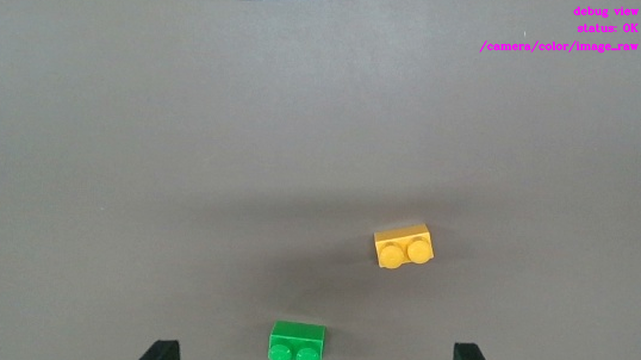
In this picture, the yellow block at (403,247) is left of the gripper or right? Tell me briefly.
My answer: right.

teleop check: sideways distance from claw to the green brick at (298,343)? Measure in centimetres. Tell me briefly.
From here, 4.8 centimetres to the left.

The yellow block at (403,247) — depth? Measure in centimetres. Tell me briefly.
Close to 50.9 centimetres.

